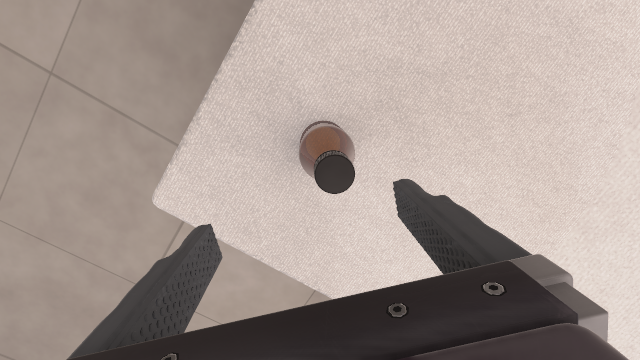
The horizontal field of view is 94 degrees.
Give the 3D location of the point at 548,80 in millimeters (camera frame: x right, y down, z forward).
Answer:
(270, -118, 358)

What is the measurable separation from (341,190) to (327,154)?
2.8 cm

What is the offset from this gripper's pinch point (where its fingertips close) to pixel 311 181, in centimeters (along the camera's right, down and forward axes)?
(-0.2, -2.3, 19.3)

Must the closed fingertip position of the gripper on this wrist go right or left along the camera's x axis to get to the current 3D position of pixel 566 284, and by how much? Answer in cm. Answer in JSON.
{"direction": "right", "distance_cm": 7.0}

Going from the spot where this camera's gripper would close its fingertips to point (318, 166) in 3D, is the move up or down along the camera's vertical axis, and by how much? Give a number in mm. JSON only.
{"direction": "up", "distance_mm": 34}

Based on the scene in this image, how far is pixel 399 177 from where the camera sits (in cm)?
38.1

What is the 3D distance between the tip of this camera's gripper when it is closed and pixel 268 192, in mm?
202

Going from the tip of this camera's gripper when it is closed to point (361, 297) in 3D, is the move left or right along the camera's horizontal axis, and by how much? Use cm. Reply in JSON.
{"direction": "right", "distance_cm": 1.8}

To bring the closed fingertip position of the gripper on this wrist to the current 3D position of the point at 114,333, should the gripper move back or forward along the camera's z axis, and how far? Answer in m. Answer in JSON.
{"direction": "back", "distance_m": 0.088}

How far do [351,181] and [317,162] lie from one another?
0.029 m

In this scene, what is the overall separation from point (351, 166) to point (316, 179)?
0.027m

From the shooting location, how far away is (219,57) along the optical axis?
3.333 ft

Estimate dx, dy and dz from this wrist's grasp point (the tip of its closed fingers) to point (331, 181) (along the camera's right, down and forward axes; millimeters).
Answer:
(17, -23, 36)

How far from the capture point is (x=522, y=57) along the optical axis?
1.147 ft

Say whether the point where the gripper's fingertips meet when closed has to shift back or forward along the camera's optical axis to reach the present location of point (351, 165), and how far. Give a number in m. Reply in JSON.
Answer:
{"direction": "forward", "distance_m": 0.034}

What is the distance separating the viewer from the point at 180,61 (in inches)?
39.90

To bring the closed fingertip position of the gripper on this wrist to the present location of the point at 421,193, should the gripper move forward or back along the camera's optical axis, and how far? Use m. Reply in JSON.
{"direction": "back", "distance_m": 0.033}

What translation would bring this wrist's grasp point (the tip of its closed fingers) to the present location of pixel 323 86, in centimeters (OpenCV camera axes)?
(1.3, -13.2, 16.4)

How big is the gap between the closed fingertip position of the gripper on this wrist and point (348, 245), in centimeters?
23.2

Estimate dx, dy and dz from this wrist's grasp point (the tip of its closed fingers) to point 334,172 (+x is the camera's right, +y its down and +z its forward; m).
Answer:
(0.019, -0.030, 0.035)
